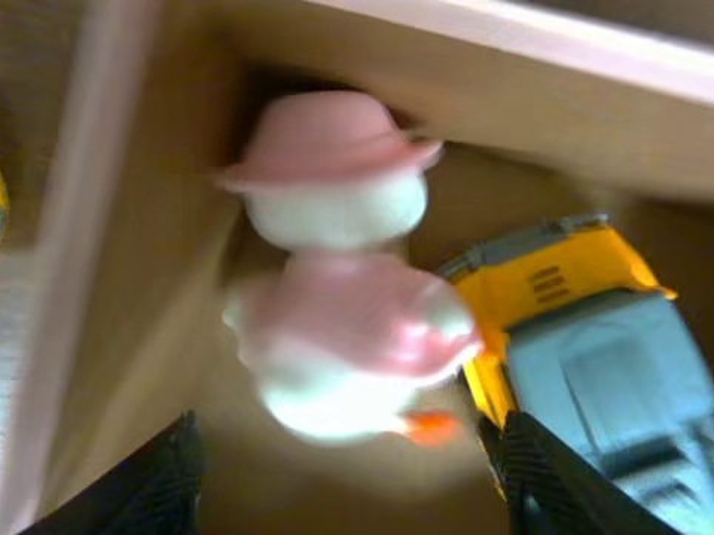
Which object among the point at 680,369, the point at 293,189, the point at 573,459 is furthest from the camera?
the point at 293,189

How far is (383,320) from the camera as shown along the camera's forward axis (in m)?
0.134

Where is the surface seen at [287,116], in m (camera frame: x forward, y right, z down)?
(0.138, -0.020, -0.043)

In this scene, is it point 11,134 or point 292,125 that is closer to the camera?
point 292,125

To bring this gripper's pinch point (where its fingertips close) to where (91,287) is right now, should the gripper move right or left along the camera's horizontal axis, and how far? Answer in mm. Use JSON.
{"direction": "left", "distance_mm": 52}

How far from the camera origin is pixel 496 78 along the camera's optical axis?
0.105 m

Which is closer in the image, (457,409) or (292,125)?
(292,125)

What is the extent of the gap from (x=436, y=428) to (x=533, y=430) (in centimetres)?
10.8

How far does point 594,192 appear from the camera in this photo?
0.569 ft

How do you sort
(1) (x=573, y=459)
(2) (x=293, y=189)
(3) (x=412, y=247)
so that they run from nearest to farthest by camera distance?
(1) (x=573, y=459) < (2) (x=293, y=189) < (3) (x=412, y=247)

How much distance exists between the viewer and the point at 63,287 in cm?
9.4

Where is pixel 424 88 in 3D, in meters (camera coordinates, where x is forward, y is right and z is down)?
(0.126, 0.017, -0.047)

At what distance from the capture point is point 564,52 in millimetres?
87

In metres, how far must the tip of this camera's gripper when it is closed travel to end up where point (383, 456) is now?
0.103

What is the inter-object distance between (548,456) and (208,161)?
4.64 inches

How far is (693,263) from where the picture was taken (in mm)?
174

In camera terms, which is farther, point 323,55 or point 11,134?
point 11,134

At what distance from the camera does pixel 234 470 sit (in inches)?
7.66

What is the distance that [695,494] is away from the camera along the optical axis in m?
0.108

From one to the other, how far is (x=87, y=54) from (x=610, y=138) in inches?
7.69

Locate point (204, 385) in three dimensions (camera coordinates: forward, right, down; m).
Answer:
(0.193, -0.062, 0.048)

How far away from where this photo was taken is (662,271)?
0.575 ft

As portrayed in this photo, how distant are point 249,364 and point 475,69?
10.0 cm

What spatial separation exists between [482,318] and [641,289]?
0.038m

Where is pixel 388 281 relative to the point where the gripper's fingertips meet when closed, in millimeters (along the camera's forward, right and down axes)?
(43, 13, -30)

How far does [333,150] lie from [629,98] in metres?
0.070

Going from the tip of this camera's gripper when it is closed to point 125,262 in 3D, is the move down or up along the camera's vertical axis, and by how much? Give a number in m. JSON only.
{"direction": "up", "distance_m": 0.036}
